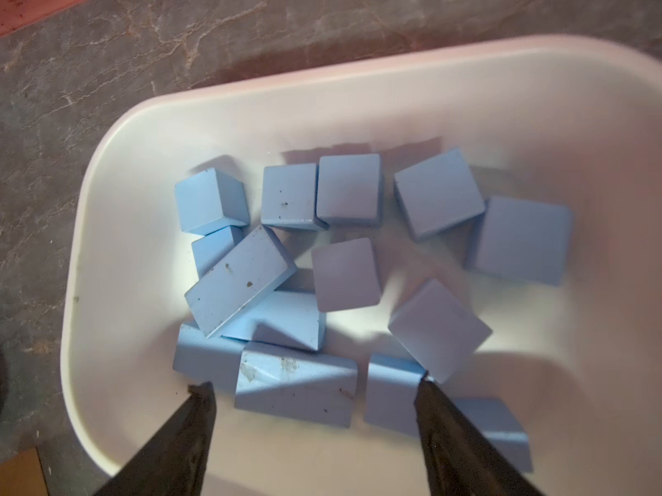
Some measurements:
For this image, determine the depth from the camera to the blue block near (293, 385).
0.142 m.
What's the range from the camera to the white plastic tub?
0.101 m.
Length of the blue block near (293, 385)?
0.060 m.
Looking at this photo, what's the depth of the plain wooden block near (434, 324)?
0.119 m.
